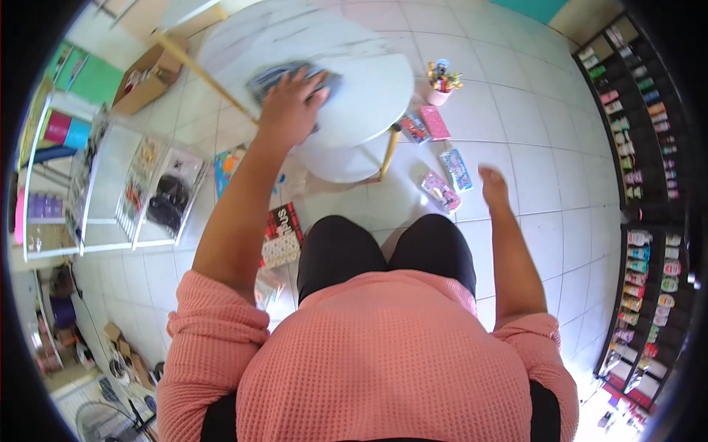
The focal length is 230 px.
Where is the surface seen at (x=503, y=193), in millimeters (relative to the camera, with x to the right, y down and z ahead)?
(310, -75, 400)

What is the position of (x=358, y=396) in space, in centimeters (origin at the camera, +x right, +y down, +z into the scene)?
(0.3, 15.5, 16.8)

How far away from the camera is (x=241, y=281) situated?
291 millimetres

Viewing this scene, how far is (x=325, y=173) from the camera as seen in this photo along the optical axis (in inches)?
26.61

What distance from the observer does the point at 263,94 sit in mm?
336

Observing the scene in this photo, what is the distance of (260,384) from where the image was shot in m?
0.158

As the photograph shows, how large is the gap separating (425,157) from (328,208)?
380 millimetres

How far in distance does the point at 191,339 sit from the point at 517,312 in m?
0.502

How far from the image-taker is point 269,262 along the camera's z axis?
727 millimetres

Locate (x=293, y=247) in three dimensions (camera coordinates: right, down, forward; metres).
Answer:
(-0.205, 0.062, 0.723)

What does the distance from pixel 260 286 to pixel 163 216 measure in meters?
0.534

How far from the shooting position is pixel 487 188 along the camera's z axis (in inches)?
16.52

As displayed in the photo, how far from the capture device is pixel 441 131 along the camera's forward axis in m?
0.717

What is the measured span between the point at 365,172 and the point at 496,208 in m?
0.380

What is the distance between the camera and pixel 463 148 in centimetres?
75.9

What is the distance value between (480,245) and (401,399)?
73.5 centimetres

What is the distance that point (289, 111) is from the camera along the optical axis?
0.302 m
